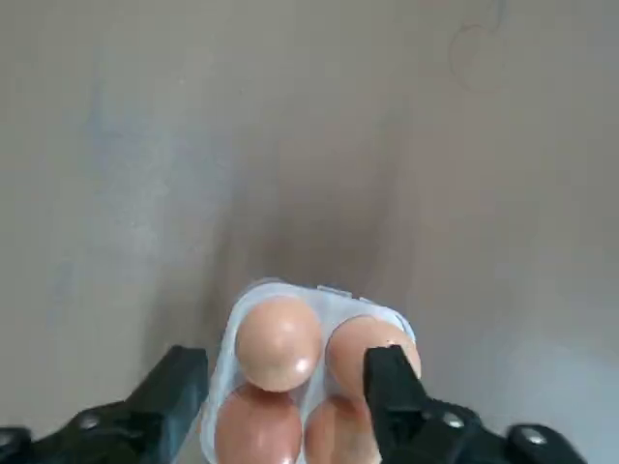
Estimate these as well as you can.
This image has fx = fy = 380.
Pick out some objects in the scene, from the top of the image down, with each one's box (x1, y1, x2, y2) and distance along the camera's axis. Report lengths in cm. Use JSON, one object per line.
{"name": "brown egg", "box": [235, 296, 322, 392], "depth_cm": 17.4}
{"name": "brown egg", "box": [326, 316, 421, 399], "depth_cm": 19.1}
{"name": "brown egg", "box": [215, 385, 302, 464], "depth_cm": 17.5}
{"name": "brown egg", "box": [305, 396, 380, 464], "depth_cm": 18.5}

